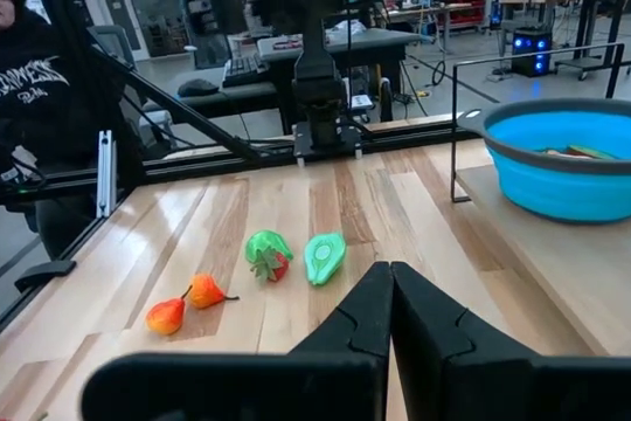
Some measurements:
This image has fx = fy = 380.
Because of the blue bowl seen at (579, 191), which side of the frame is the safe lane, right or left? Left
Should someone behind the camera, looking the same way, grab the blue bowl seen at (579, 191) with their right or left hand if they want to reach across their body? Left
